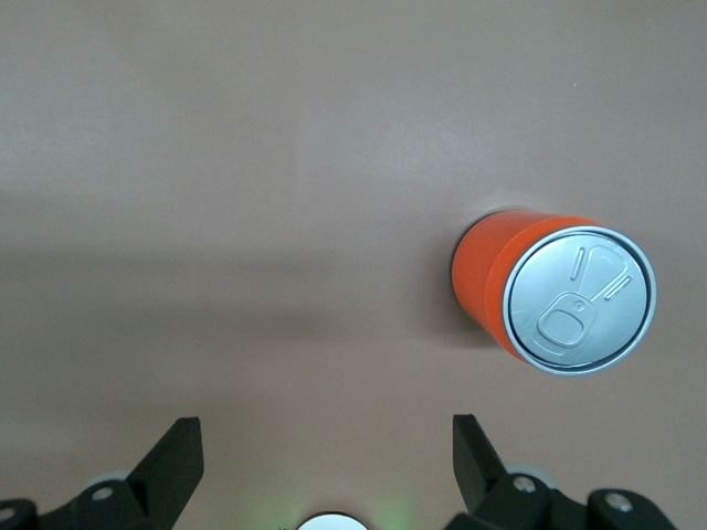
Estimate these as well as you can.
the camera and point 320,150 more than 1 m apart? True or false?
false
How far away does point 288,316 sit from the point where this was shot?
66.3 cm
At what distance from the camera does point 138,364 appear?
67.8 cm
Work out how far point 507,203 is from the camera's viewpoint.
63.1 cm
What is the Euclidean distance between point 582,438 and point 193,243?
69.7 cm
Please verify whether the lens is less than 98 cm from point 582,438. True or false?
true
